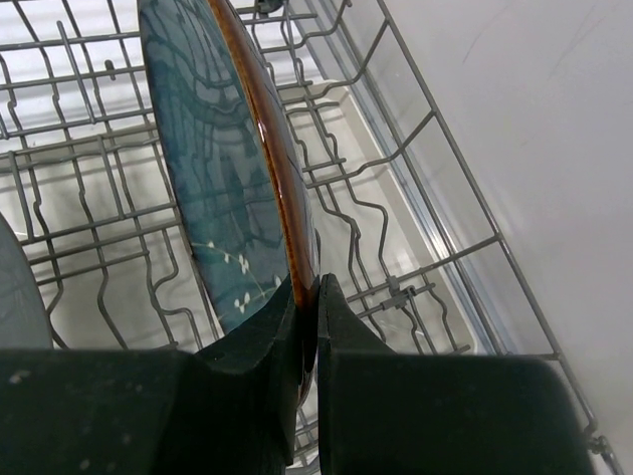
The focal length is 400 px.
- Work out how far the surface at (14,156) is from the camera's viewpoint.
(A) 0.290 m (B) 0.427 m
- A
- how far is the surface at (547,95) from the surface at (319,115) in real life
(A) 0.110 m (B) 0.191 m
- B
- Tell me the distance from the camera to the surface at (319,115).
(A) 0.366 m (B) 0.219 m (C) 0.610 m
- A
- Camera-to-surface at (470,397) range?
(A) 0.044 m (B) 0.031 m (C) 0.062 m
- B
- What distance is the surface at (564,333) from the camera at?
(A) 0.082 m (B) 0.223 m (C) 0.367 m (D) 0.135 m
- C
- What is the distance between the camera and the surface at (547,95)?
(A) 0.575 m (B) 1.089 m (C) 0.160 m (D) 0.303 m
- D
